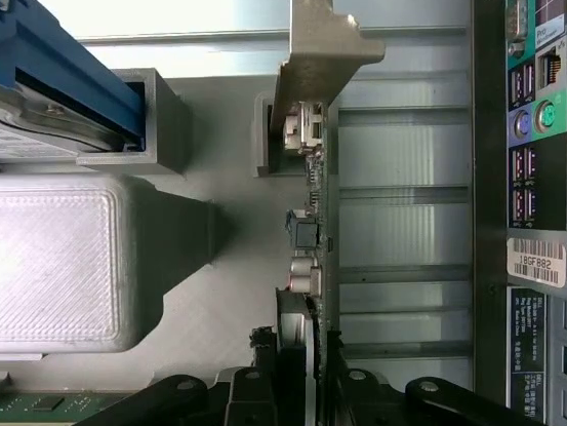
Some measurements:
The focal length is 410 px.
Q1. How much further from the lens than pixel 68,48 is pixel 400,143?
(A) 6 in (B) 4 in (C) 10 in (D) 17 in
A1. B

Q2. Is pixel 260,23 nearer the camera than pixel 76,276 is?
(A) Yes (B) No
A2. B

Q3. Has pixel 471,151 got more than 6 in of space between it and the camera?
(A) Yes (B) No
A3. A

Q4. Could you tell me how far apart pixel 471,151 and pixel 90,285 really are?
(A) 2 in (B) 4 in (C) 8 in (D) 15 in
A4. C

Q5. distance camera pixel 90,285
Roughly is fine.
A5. 2 in

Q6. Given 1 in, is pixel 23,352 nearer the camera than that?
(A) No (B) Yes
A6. A

